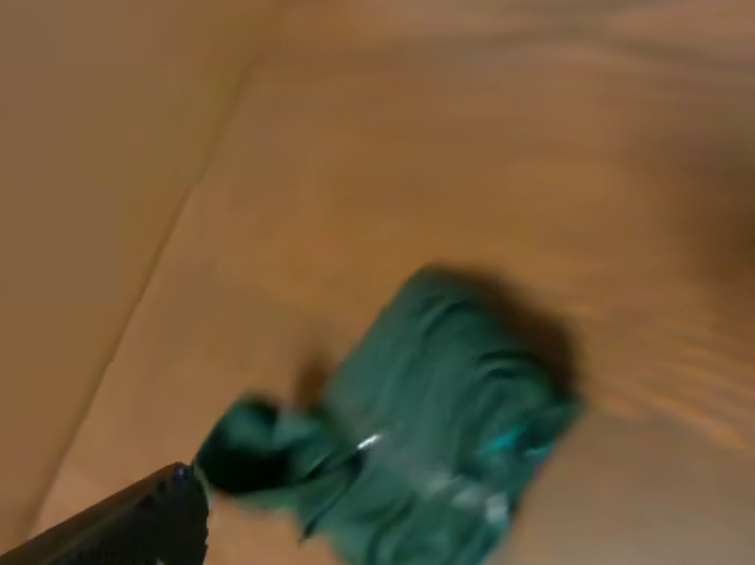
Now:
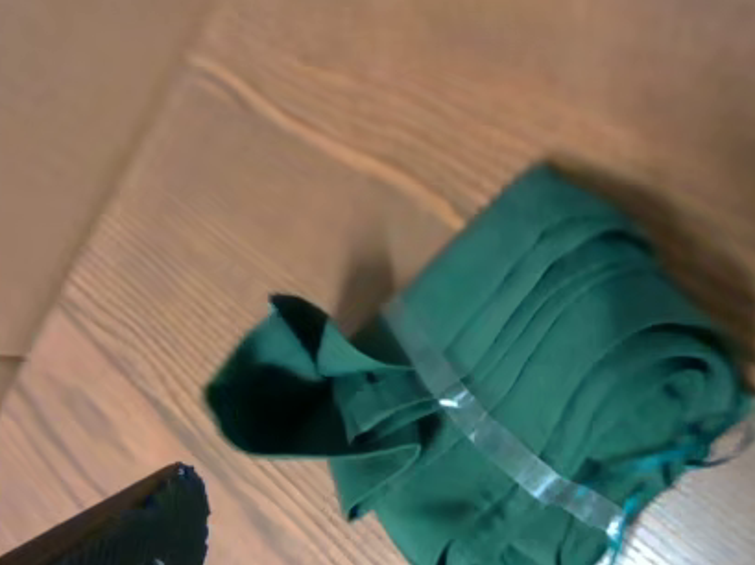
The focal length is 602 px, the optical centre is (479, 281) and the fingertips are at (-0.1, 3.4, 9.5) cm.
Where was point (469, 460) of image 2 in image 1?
[386, 480]
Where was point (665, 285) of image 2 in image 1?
[503, 332]
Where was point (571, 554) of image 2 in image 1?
[467, 534]
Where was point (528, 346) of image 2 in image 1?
[419, 391]
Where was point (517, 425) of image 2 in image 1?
[415, 447]
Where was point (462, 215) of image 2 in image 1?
[373, 314]
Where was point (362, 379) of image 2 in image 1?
[308, 440]
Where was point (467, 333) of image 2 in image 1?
[379, 391]
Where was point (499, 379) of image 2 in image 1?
[403, 419]
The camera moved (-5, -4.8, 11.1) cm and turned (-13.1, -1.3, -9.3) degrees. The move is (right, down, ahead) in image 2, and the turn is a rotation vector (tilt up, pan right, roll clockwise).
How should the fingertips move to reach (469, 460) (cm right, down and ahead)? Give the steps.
Same point in image 1: (386, 480)
Lens distortion: small
With the camera's turn undone = (386, 480) rotated by (13.1, 1.3, 9.3) degrees = (385, 320)
Shift in y = 320 − 460 = -140 px
Pixels from centre = 320 − 281 = 39 px
Depth = (focal length × move down − pixels from centre × move ahead) ÷ shift = (602 × (-4.8) − 39 × 11.1) ÷ (-140) = (-2889.6 − 432.9) ÷ (-140) = -3322.5 ÷ (-140) = 23.7 cm
Right of the camera = (x − centre x) × depth ÷ focal length = (469 − 479) × 23.7 ÷ 602 = -0.4 cm
Down from the camera = (y − centre y) × depth ÷ focal length = (460 − 281) × 23.7 ÷ 602 = 7.0 cm
From the fingertips = (right, down, depth) − fingertips = (-0.4, 7.0, 23.7) − (-0.1, 3.4, 9.5) = (-0.3, 3.6, 14.2) cm
Between the fingers? no
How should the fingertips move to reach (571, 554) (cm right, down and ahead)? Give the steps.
Same point in image 1: (467, 534)
Lens distortion: small
With the camera's turn undone = (467, 534) rotated by (13.1, 1.3, 9.3) degrees = (454, 381)
Shift in y = 381 − 554 = -173 px
Pixels from centre = 381 − 281 = 100 px
Depth = (focal length × move down − pixels from centre × move ahead) ÷ shift = (602 × (-4.8) − 100 × 11.1) ÷ (-173) = (-2889.6 − 1110) ÷ (-173) = -3999.6 ÷ (-173) = 23.1 cm
Right of the camera = (x − centre x) × depth ÷ focal length = (571 − 479) × 23.1 ÷ 602 = 3.5 cm
Down from the camera = (y − centre y) × depth ÷ focal length = (554 − 281) × 23.1 ÷ 602 = 10.5 cm
From the fingertips = (right, down, depth) − fingertips = (3.5, 10.5, 23.1) − (-0.1, 3.4, 9.5) = (3.6, 7.1, 13.6) cm
Between the fingers? no
